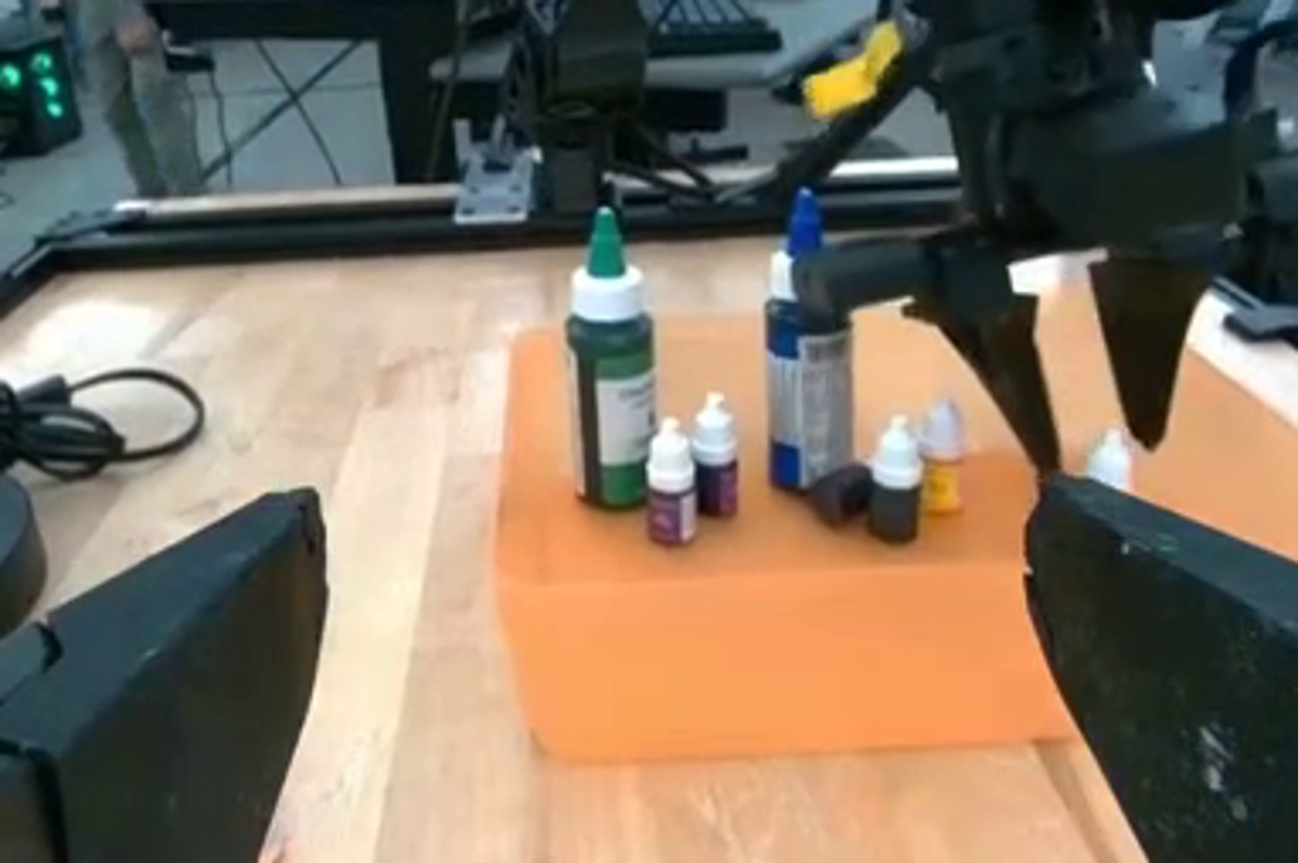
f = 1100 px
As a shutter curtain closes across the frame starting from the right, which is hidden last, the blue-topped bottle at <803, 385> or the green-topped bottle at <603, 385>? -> the green-topped bottle
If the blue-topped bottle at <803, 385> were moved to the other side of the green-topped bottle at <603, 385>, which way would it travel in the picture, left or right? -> left
